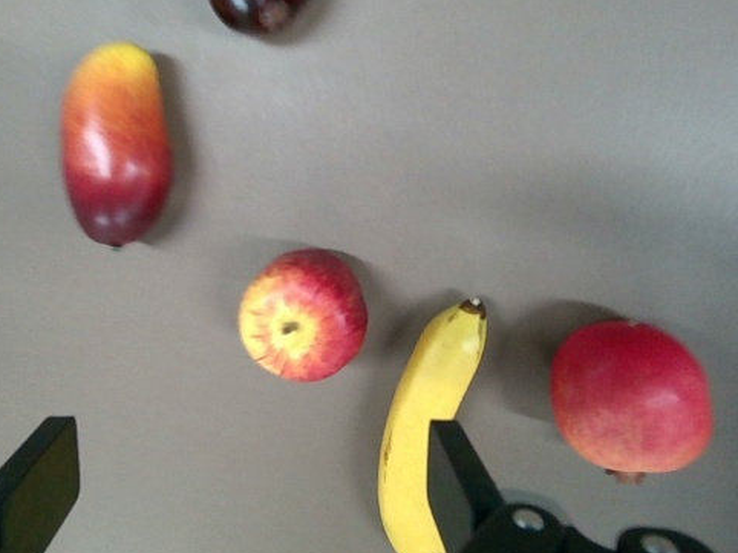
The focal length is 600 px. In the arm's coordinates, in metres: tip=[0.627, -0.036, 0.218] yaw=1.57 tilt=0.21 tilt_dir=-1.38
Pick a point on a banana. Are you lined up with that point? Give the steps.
Banana: pixel (443, 363)
Spot straight below the gripper: (331, 306)
Gap right in the image: about 0.059 m
Gap up in the image: about -0.039 m
Image right, in the arm's axes = (cos(yaw), sin(yaw)) = (cos(1.57), sin(1.57)) = (0.001, 1.000)
Image up, in the arm's axes = (-sin(yaw), cos(yaw)) = (-1.000, 0.001)
Move = gap right * image right + gap up * image up = 0.059 * (0.001, 1.000) + (-0.039) * (-1.000, 0.001) = (0.039, 0.059) m
Target = tip + move = (0.627, -0.036) + (0.039, 0.059) = (0.666, 0.023) m
Distance to move = sqrt(0.039^2 + 0.059^2) = 0.071 m
Lined up (within 0.02 m)? 0.071 >= 0.02, so no
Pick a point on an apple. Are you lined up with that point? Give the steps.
Apple: pixel (303, 307)
Spot straight below the gripper: (331, 306)
Gap right in the image: about -0.015 m
Gap up in the image: about -0.001 m
Image right, in the arm's axes = (cos(yaw), sin(yaw)) = (cos(1.57), sin(1.57)) = (0.001, 1.000)
Image up, in the arm's axes = (-sin(yaw), cos(yaw)) = (-1.000, 0.001)
Move = gap right * image right + gap up * image up = -0.015 * (0.001, 1.000) + (-0.001) * (-1.000, 0.001) = (0.001, -0.015) m
Target = tip + move = (0.627, -0.036) + (0.001, -0.015) = (0.628, -0.051) m
Distance to move = sqrt(0.001^2 + (-0.015)^2) = 0.015 m
Lined up (within 0.02 m)? 0.015 < 0.02, so yes
